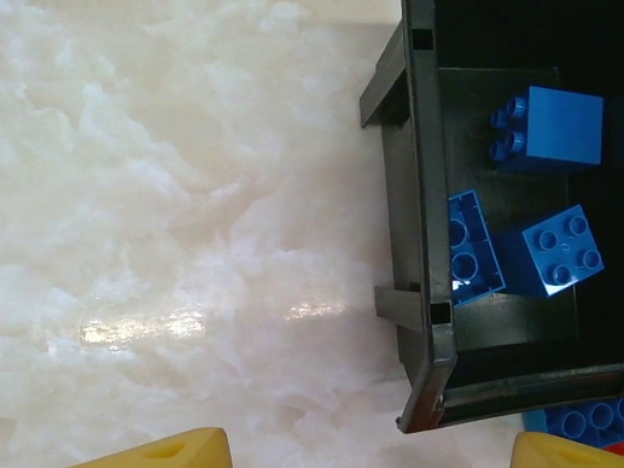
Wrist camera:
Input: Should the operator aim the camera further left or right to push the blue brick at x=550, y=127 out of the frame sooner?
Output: left
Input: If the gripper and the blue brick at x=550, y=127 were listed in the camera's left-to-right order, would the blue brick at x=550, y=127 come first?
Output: no
